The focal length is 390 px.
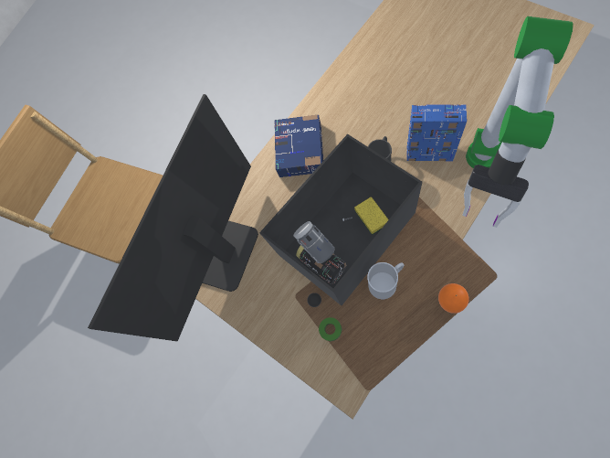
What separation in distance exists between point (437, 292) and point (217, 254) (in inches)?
26.22

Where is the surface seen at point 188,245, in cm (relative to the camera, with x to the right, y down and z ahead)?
(-31.0, 4.4, 107.7)

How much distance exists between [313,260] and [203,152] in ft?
1.40

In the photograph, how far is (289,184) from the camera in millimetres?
1348

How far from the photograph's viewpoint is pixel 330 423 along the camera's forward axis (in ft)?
5.88

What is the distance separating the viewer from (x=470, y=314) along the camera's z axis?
1836 millimetres

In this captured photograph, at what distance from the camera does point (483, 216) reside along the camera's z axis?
6.519 ft

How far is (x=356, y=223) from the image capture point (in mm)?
1251

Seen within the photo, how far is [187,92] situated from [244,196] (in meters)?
1.57

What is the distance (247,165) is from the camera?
50.66 inches

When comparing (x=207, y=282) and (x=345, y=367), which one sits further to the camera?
(x=207, y=282)

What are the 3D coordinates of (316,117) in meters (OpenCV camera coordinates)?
(0.041, -0.386, 1.353)

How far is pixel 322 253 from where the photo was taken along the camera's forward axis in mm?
1087

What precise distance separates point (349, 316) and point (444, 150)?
60.3 centimetres

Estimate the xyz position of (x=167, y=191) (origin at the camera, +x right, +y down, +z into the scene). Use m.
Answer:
(-0.316, -0.087, 0.935)

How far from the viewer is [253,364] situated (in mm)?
1949

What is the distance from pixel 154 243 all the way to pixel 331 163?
0.52 metres

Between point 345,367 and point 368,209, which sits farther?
point 368,209

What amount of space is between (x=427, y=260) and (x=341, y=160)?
40.3 centimetres

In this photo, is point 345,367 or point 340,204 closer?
point 345,367

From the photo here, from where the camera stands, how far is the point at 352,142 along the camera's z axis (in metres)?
1.12
